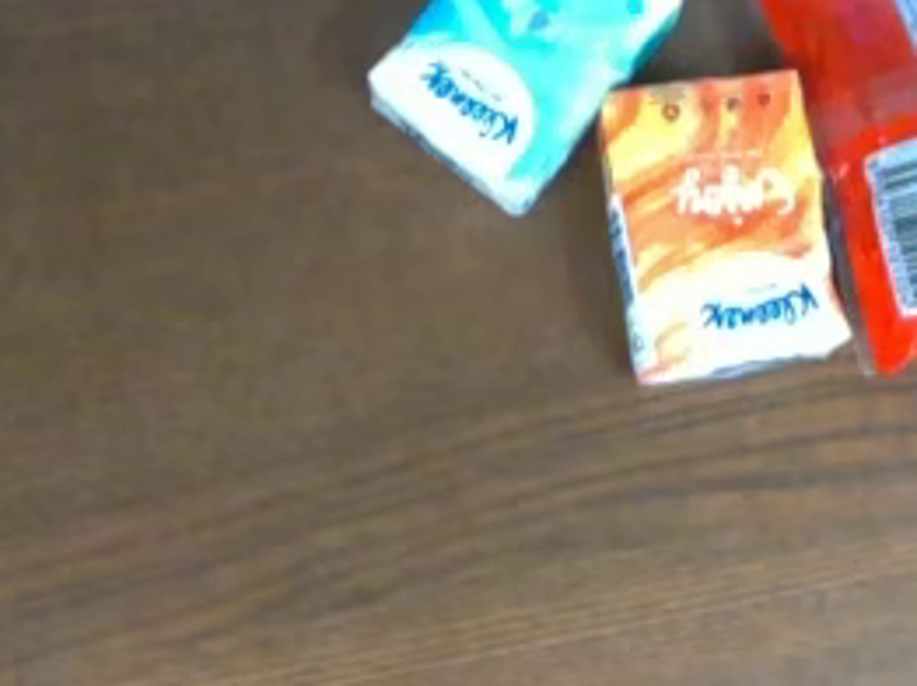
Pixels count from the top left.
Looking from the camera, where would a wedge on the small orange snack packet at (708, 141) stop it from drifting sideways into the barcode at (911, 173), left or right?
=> right
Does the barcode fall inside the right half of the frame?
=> yes
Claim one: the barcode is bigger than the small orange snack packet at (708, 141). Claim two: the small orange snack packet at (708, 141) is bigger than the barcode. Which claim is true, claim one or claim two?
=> claim two
